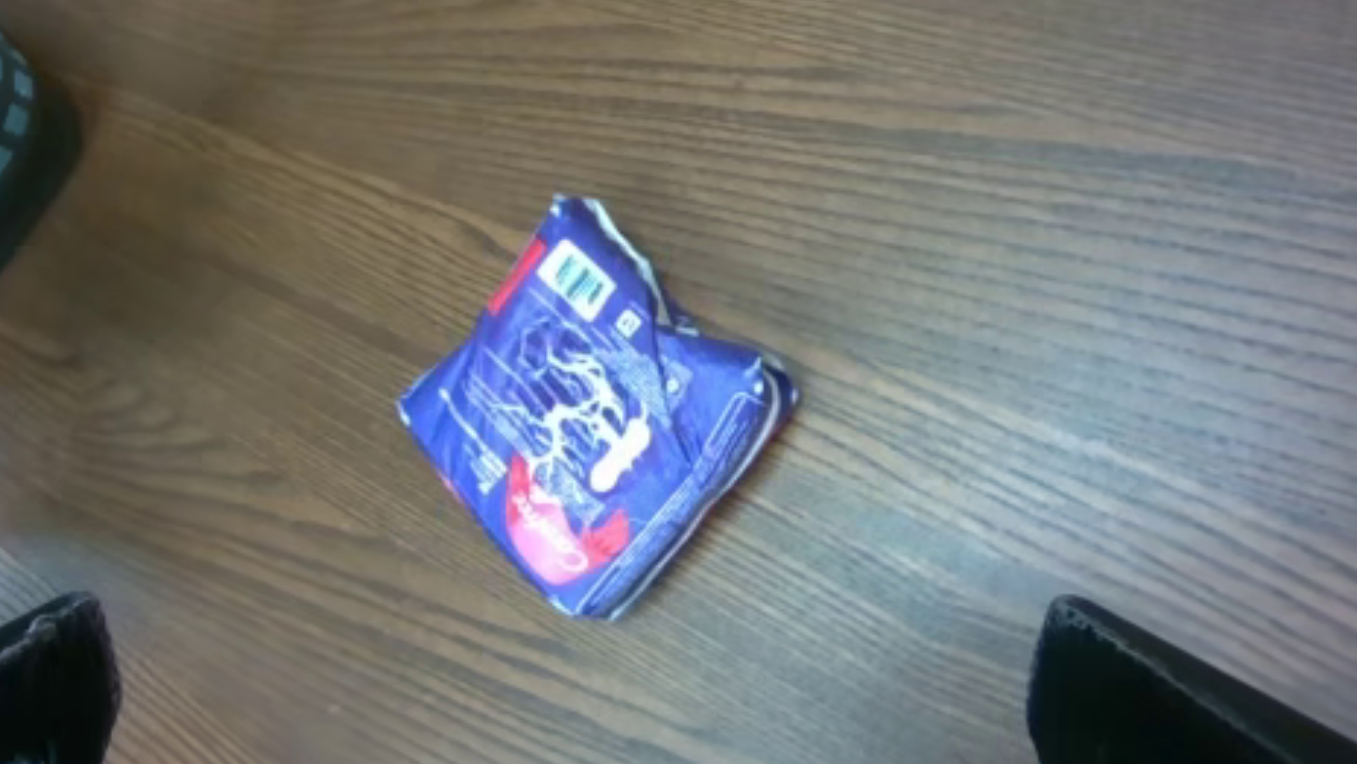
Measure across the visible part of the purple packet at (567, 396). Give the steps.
Real size ≈ 12.0 cm
Edges: (481, 318), (700, 516)
Size in pixels = √((700 - 481)² + (516 - 318)²) = 295 px
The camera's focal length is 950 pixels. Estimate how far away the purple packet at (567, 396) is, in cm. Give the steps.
Depth = focal length · real size / size in pixels = 950 · 12.0 / 295 = 38.6 cm
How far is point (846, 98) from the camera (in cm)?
42.3
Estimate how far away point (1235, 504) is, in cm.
32.9
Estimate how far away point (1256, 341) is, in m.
0.34
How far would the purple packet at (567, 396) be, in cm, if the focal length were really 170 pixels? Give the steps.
Depth = focal length · real size / size in pixels = 170 · 12.0 / 295 = 6.9 cm
